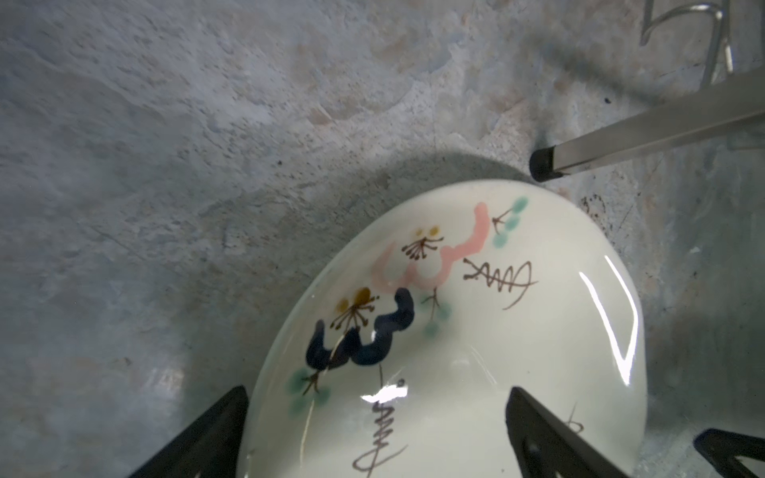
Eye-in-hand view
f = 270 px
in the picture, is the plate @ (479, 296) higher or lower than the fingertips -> The plate @ (479, 296) is higher in the picture.
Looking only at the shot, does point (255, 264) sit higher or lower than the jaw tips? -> Point (255, 264) is higher in the shot.
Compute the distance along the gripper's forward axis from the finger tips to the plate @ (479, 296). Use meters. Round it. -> That'd be 0.04 m.
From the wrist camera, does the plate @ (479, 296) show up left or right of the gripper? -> I'd say right.
